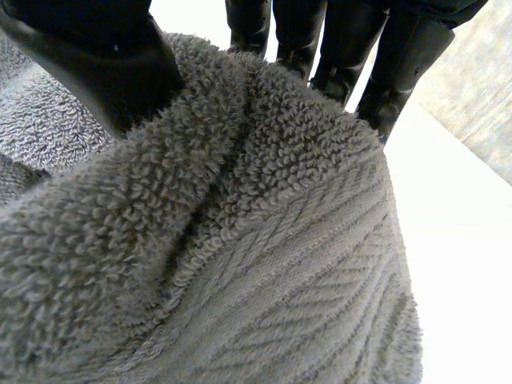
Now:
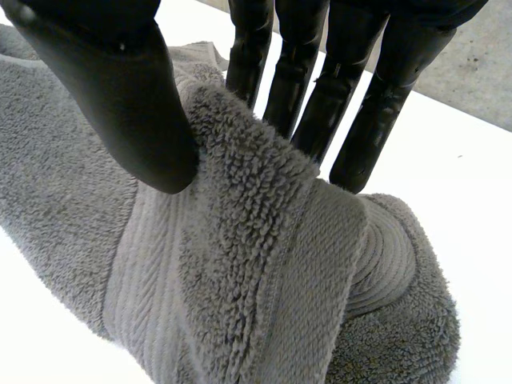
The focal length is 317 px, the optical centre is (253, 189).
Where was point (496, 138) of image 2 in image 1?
out of view
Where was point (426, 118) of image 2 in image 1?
out of view
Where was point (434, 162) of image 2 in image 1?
out of view
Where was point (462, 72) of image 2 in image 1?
out of view
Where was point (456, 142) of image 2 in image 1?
out of view
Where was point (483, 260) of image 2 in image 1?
out of view
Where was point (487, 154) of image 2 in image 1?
out of view
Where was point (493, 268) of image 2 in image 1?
out of view
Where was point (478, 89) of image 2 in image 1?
out of view
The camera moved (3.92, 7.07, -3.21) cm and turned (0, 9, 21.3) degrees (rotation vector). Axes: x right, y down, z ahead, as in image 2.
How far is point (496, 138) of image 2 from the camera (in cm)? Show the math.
Match in image 1: out of view, so can't triangulate
Depth ≈ 46.3 cm
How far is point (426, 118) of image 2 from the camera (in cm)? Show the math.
Match in image 1: out of view, so can't triangulate
Depth ≈ 46.6 cm
